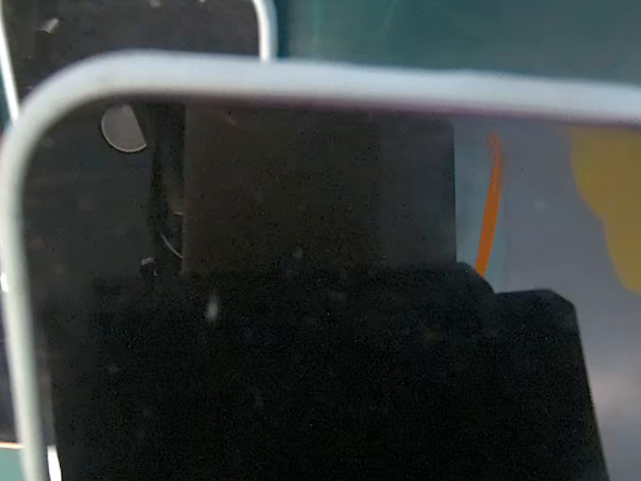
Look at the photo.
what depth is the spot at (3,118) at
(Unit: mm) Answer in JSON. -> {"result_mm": 185}
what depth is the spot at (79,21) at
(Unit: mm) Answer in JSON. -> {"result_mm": 169}
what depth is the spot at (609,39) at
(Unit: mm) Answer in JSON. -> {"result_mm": 160}
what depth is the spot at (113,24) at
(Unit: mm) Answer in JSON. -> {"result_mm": 168}
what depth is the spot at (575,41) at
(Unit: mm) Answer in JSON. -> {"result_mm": 161}
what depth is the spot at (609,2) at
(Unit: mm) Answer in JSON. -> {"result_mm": 158}
